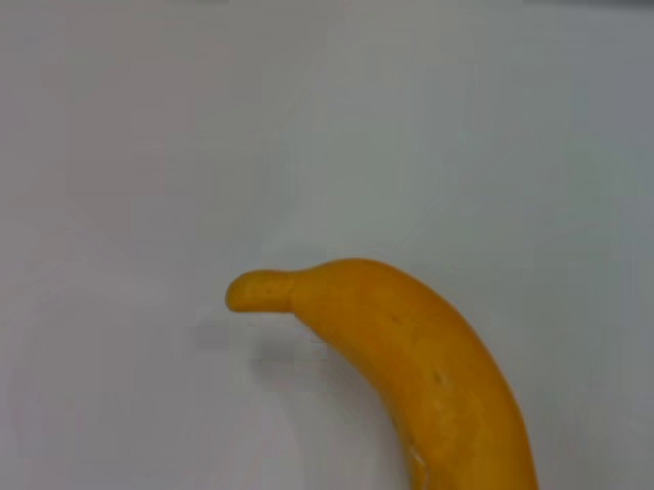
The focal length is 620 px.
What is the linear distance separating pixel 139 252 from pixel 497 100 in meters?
0.203

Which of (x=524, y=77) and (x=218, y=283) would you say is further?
(x=524, y=77)

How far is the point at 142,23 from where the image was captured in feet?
1.219

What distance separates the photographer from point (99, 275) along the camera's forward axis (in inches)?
10.85

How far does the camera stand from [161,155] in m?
0.315

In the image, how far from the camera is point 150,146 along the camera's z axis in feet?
1.046

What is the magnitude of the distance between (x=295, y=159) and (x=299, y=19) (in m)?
0.110

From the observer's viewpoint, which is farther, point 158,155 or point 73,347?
point 158,155

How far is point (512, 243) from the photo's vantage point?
0.286 meters

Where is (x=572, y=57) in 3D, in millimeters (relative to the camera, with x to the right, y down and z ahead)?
(136, -108, 355)

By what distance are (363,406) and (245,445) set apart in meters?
0.047

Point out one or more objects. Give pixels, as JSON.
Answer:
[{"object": "banana", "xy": [409, 352]}]

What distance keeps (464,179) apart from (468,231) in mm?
32

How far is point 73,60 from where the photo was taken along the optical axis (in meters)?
0.354

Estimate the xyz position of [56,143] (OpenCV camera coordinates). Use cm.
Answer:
(-14.2, -5.3, 32.0)

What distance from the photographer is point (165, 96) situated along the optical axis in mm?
339

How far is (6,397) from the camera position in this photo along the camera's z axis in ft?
0.802

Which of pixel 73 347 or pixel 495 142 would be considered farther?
pixel 495 142
